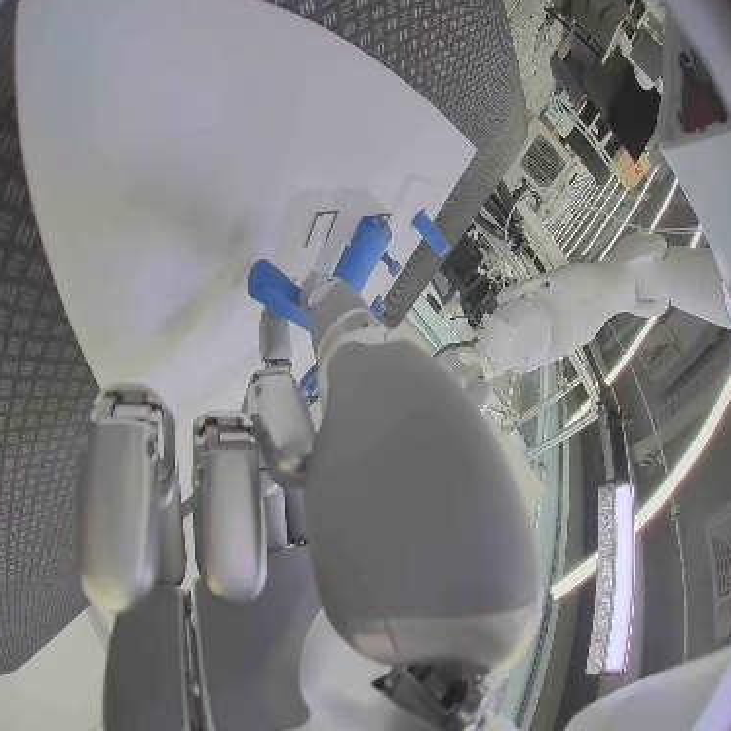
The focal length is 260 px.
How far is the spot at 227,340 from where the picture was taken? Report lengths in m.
around 0.148 m
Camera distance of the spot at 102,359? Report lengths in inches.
around 3.0 in
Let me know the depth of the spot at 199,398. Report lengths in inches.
around 6.3 in
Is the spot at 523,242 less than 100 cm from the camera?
yes
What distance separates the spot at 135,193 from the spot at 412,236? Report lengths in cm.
around 28.8 cm
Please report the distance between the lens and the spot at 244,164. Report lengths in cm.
around 8.4 cm
